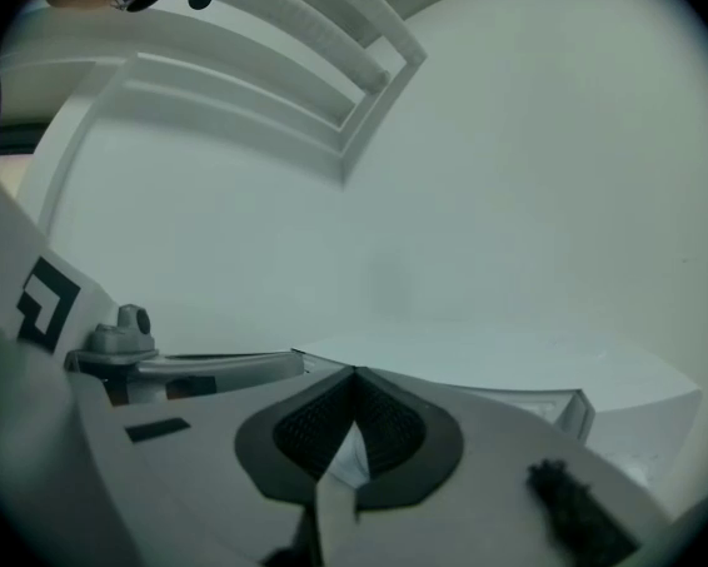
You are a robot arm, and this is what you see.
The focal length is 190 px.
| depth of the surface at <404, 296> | 55.2 cm |
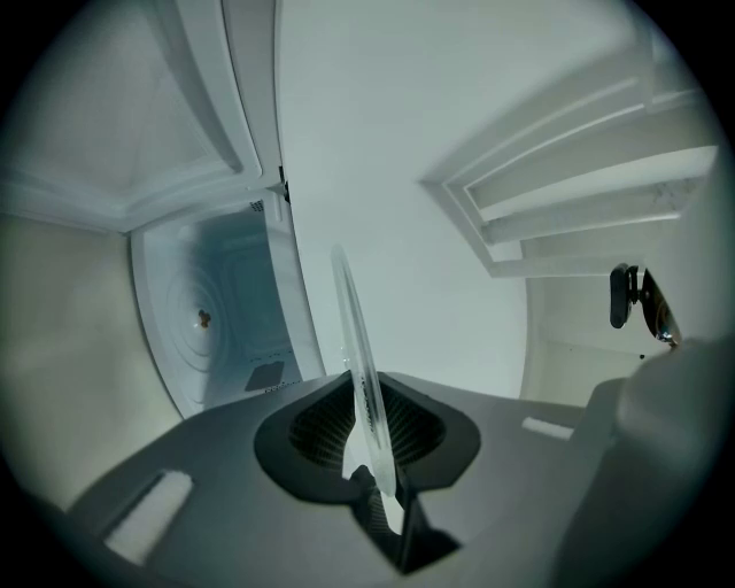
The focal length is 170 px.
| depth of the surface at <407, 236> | 65.7 cm |
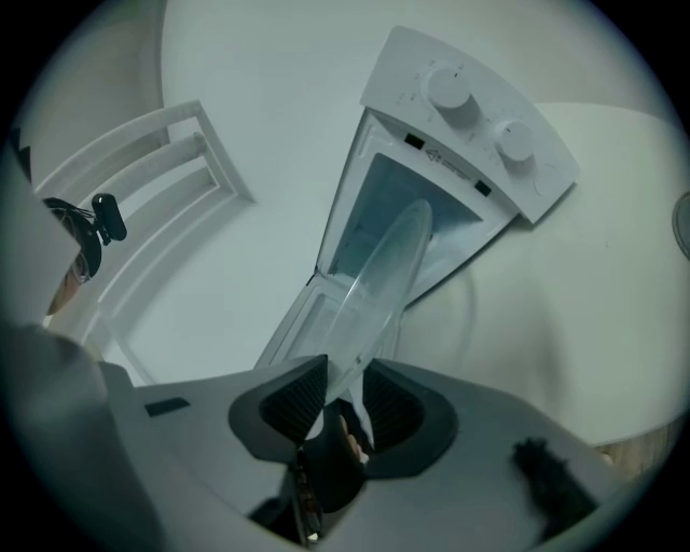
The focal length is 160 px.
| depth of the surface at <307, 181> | 59.8 cm |
